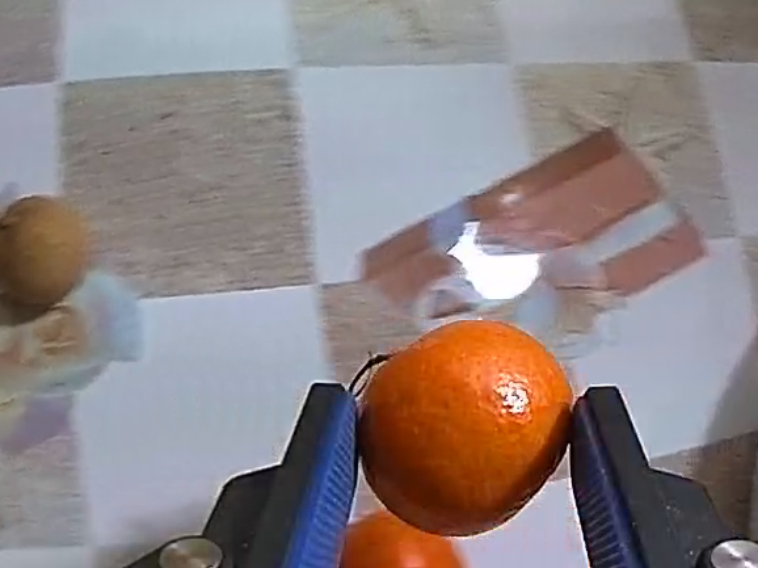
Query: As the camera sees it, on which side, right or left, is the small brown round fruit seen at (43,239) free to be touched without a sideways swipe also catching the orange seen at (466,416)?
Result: left
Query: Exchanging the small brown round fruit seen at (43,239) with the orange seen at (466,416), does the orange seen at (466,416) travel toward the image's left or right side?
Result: left
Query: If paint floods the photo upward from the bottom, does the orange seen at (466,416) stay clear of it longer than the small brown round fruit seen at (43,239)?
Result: no
